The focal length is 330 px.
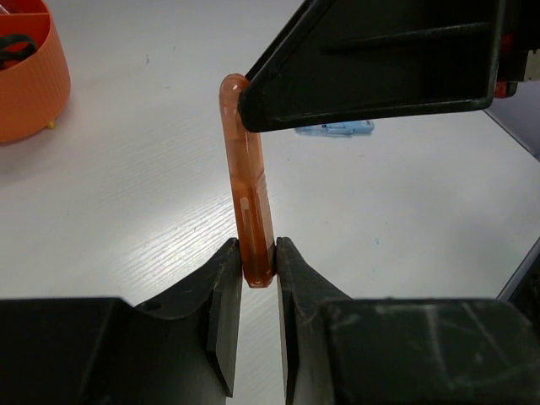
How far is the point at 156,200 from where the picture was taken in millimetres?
343

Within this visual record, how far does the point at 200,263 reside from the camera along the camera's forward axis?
12.80 inches

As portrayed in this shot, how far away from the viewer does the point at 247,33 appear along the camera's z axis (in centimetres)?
50.6

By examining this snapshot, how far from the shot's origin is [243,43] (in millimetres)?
492

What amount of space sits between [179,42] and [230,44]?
7.4 cm

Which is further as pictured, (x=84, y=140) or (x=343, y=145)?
(x=343, y=145)

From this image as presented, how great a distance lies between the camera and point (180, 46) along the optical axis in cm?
45.6

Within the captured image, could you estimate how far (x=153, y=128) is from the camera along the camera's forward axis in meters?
0.383

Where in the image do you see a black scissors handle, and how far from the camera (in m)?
(13, 46), 0.276 m

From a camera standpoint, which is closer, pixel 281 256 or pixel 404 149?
pixel 281 256

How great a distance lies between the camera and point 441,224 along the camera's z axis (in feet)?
1.408

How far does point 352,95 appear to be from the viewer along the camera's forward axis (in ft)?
0.357

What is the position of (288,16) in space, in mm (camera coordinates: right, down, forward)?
(27, -322, 553)

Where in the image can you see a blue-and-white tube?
(336, 128)

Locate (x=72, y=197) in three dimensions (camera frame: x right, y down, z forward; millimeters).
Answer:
(-196, -9, 322)

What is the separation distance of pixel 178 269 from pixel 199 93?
0.767ft

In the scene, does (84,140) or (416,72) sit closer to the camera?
(416,72)

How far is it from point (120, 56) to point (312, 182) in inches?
11.61

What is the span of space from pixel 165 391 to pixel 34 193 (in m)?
0.348
